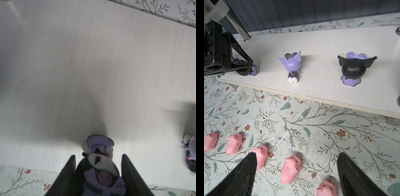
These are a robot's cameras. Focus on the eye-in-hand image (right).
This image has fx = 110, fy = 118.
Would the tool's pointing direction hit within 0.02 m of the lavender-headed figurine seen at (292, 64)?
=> no
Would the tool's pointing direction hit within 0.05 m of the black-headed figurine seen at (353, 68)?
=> no
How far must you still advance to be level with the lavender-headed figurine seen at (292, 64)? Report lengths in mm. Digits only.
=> 171
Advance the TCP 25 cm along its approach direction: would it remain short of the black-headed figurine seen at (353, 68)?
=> no
